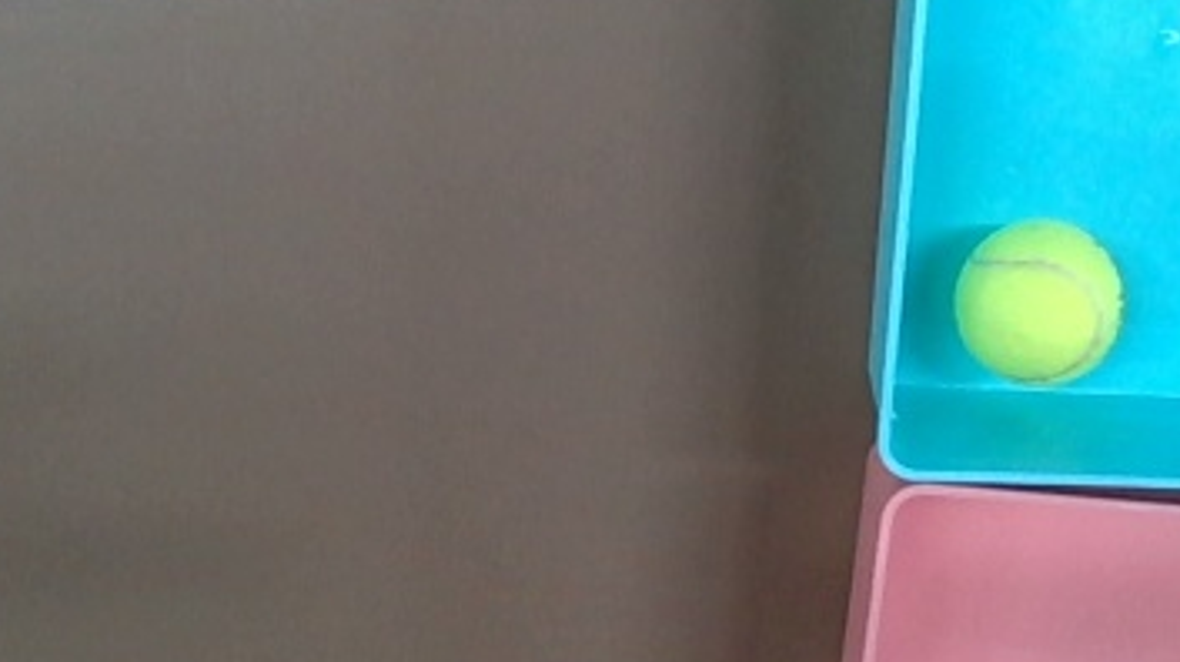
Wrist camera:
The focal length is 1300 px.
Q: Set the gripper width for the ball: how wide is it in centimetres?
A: About 6.4 centimeters
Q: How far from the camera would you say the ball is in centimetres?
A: About 49.6 centimeters
